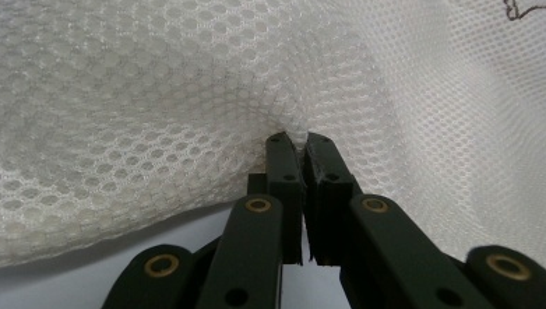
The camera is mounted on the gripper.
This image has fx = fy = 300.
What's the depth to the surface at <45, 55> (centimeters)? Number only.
10.4
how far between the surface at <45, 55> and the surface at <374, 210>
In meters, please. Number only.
0.119
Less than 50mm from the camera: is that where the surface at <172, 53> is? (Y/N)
N.
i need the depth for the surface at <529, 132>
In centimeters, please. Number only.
21.2
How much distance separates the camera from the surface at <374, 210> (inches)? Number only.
2.9
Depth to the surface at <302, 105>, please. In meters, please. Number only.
0.115
